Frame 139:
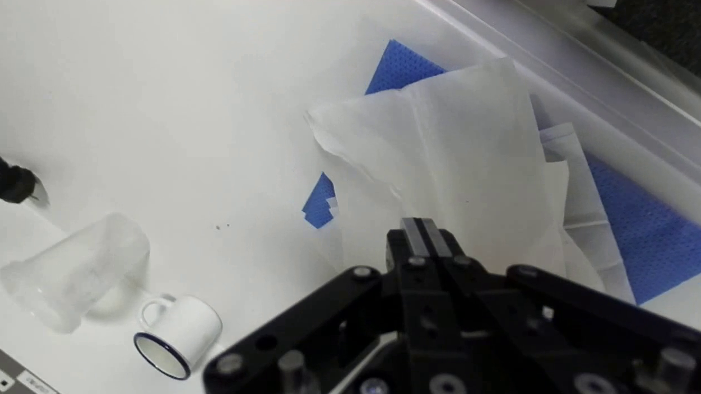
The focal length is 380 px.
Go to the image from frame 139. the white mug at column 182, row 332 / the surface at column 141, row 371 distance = 0.110 m
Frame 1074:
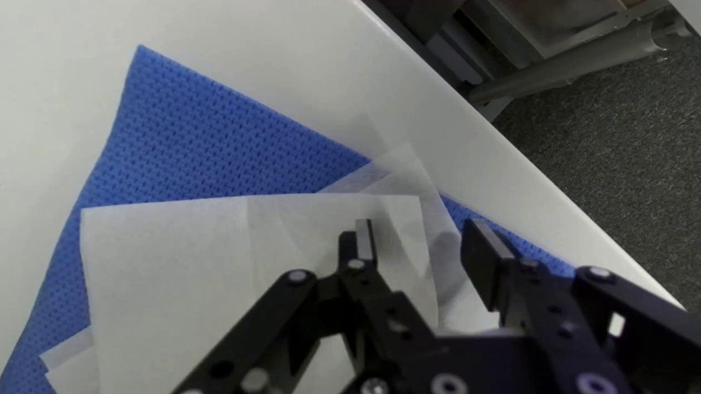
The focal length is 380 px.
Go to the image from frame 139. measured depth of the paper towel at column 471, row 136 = 0.258 m
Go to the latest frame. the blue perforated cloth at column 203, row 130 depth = 0.165 m
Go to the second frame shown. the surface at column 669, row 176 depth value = 1.147 m
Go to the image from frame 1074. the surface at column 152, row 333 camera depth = 0.173 m
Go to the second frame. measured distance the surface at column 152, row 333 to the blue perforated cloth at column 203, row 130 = 0.095 m
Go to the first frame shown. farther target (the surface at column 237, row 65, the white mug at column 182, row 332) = The white mug at column 182, row 332
